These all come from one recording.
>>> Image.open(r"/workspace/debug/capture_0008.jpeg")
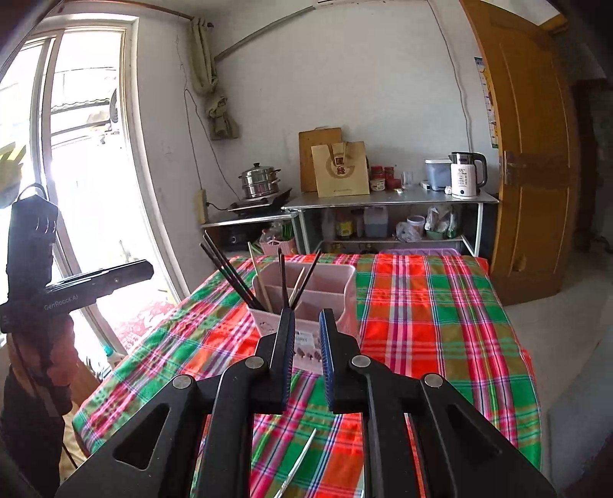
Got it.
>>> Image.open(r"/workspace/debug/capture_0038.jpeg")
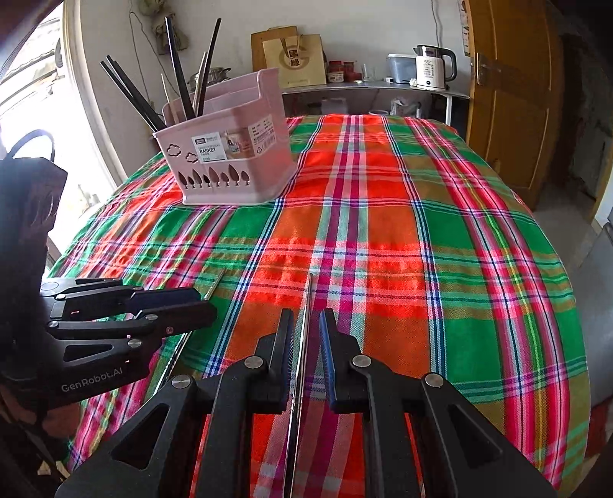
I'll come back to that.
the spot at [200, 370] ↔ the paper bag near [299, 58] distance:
4.5 ft
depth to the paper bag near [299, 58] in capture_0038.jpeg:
3.0 ft
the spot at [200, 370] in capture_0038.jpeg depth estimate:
0.4 ft
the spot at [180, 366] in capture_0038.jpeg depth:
0.4 ft
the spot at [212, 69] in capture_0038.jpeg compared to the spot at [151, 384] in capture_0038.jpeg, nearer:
the spot at [151, 384] in capture_0038.jpeg
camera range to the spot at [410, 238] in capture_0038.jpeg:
0.6 ft
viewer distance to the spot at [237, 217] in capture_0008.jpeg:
4.8 ft
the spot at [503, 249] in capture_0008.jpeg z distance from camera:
3.3 ft
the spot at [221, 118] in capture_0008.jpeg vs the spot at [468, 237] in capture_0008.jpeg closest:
the spot at [468, 237] in capture_0008.jpeg
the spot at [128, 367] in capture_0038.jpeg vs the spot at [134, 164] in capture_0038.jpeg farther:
the spot at [134, 164] in capture_0038.jpeg
